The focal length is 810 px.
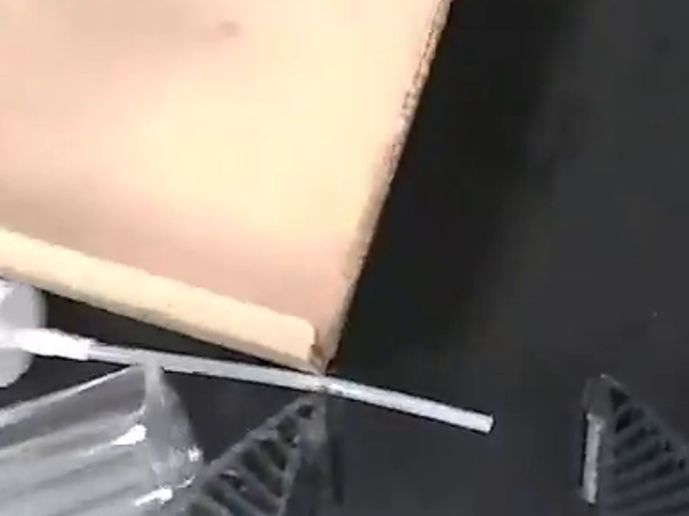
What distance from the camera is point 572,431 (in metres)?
0.19

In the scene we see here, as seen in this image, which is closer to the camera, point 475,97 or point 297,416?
point 297,416

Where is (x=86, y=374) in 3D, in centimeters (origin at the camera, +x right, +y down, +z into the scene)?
(-6.0, 2.7, 19.5)

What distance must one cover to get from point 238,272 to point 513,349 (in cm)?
6.9

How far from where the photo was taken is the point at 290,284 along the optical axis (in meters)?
0.20

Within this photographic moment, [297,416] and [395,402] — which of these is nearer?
[297,416]

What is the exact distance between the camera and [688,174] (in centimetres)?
20.3

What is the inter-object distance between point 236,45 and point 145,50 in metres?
0.02

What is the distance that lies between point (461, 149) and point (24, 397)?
0.396ft

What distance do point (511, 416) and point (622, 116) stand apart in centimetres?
8.2

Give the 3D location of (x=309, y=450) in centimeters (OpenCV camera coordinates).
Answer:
(-0.5, 2.8, 11.7)

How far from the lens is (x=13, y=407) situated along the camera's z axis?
191 mm

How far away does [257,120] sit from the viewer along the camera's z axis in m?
0.20

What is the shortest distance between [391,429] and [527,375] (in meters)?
0.04

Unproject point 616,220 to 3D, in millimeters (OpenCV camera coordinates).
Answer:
(69, -10, 201)

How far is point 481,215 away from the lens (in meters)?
0.20

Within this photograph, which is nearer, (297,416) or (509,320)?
(297,416)

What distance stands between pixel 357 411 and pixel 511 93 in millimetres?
90

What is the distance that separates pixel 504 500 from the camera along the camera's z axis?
187 millimetres

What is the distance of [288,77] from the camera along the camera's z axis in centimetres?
20.7

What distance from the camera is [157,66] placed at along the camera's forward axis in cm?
20.9
